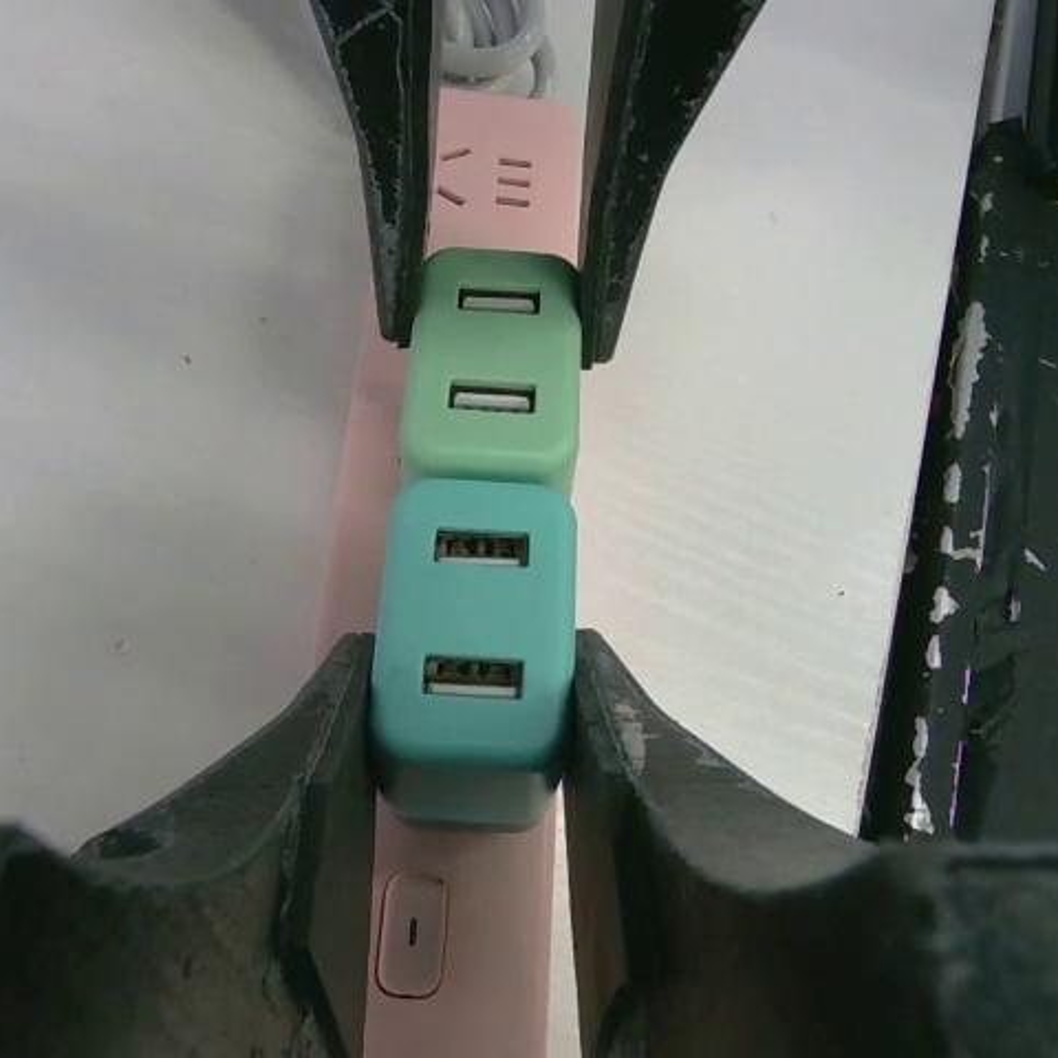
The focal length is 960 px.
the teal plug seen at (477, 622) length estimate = 48 millimeters
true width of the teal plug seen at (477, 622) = 25 millimeters
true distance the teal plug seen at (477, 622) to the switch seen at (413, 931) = 56 millimeters
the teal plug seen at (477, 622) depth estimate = 120 millimeters
